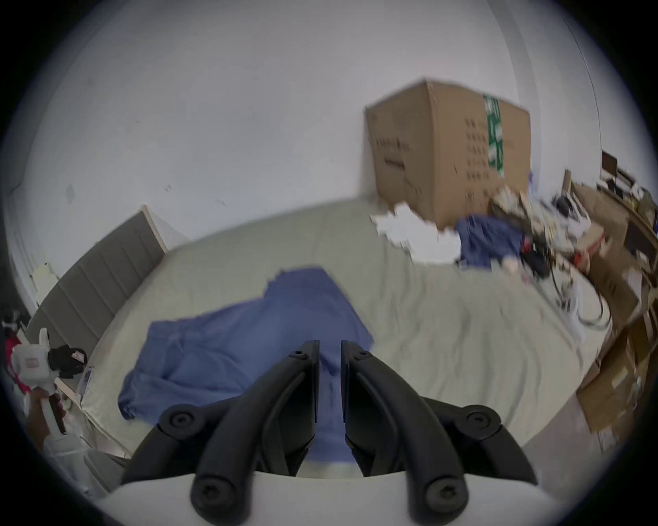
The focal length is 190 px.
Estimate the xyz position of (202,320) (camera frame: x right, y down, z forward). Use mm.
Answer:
(-349, 157, 454)

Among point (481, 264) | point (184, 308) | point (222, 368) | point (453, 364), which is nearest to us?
point (453, 364)

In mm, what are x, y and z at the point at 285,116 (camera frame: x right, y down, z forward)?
(-223, -767, 816)

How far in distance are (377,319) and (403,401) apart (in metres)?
0.352

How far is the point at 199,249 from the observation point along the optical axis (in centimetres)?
92.4

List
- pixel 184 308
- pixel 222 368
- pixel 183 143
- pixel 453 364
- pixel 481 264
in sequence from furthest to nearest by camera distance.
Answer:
pixel 183 143 → pixel 184 308 → pixel 481 264 → pixel 222 368 → pixel 453 364

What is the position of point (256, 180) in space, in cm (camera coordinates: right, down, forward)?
(-40.8, -47.0, 99.1)

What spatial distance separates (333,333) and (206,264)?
68.3 centimetres

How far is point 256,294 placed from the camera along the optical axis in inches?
20.62

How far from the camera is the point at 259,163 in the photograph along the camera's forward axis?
941mm

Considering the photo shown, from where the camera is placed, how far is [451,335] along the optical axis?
317 millimetres

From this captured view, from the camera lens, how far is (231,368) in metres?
0.330

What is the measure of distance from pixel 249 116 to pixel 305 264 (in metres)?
0.873

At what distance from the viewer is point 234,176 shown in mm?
956

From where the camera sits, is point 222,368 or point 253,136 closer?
point 222,368

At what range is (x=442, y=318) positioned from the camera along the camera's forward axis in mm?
353

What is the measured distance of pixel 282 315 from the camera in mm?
433

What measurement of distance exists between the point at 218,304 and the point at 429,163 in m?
0.759

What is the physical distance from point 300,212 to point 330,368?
877mm

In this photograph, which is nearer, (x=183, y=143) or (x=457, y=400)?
(x=457, y=400)

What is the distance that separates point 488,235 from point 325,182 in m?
0.857

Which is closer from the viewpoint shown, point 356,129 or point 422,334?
point 422,334

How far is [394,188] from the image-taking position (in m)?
0.803
